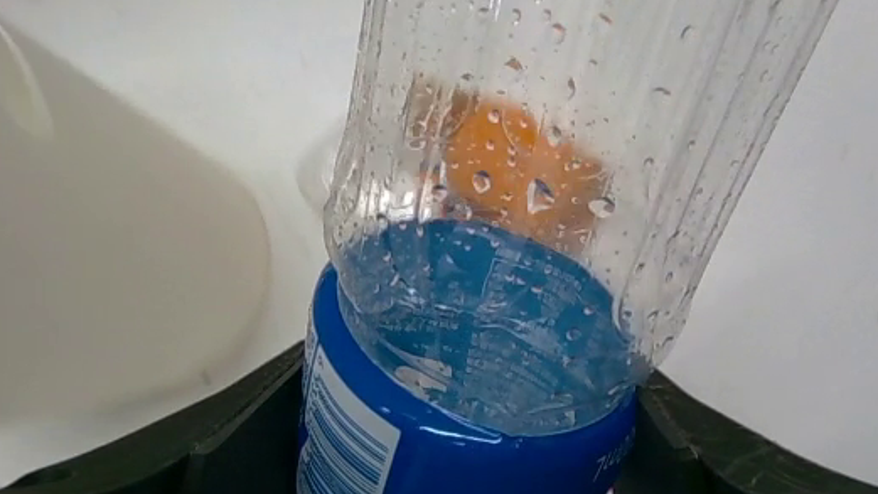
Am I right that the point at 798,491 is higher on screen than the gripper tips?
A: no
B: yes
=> A: no
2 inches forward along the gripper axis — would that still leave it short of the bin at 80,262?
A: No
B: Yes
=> B: Yes
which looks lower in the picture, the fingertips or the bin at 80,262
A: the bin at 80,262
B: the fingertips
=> B: the fingertips
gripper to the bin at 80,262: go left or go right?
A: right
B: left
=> B: left
